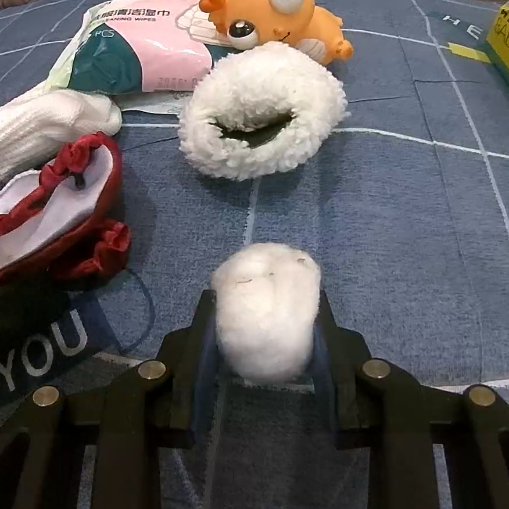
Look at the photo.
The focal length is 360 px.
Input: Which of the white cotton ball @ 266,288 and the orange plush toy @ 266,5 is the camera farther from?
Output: The orange plush toy is more distant.
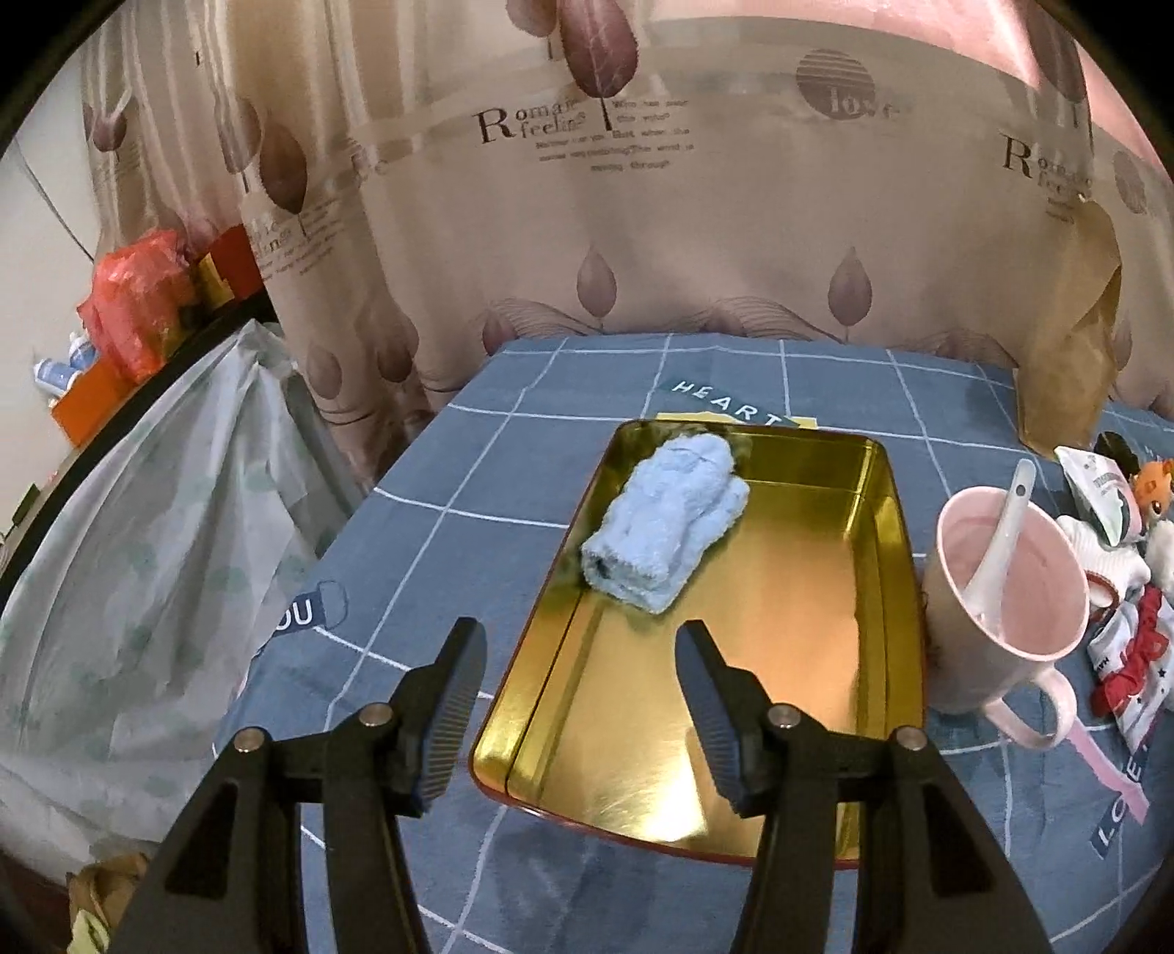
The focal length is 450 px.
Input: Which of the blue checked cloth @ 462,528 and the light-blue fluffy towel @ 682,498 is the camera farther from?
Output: The blue checked cloth is more distant.
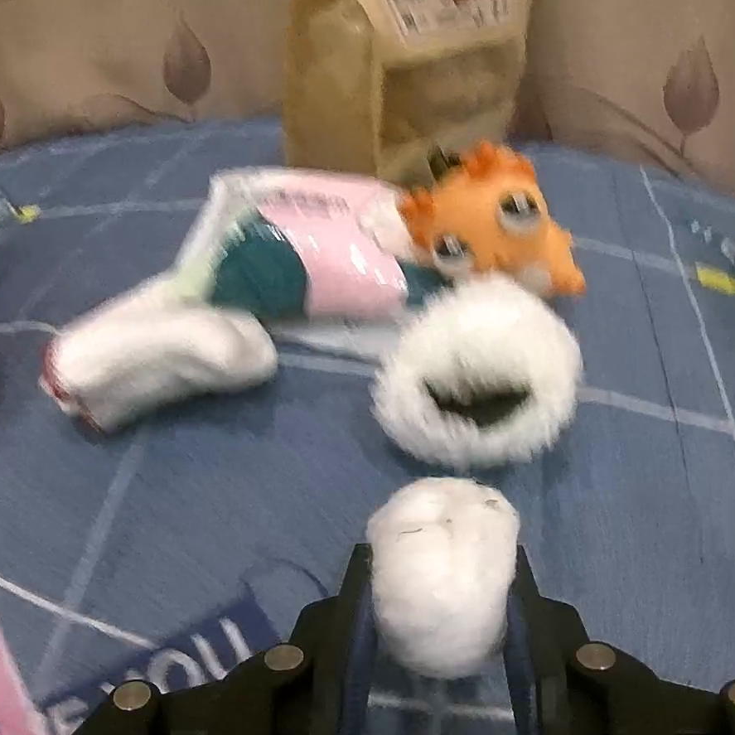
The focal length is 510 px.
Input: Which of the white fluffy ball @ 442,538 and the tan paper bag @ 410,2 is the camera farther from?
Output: The tan paper bag is more distant.
